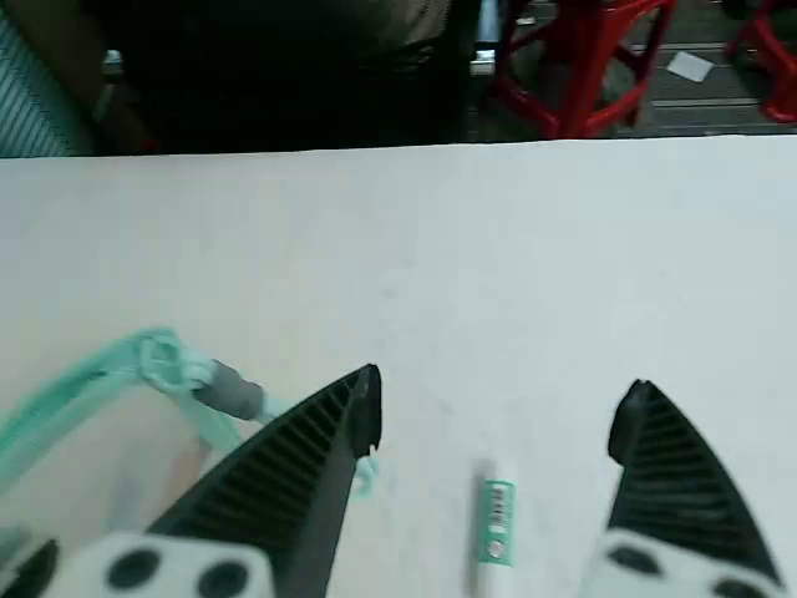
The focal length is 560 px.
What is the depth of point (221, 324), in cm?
41.1
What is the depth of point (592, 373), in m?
0.400
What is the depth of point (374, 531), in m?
0.351
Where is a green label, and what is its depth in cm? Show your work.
Pixel: (496, 547)
Endpoints: (481, 521), (512, 523)
Span in pixels = √((512 - 481)² + (523 - 521)²) = 31 px
True span ≈ 1.9 cm
Distance = focal length × true span / span in pixels = 560 × 1.9 / 31 = 34.3 cm
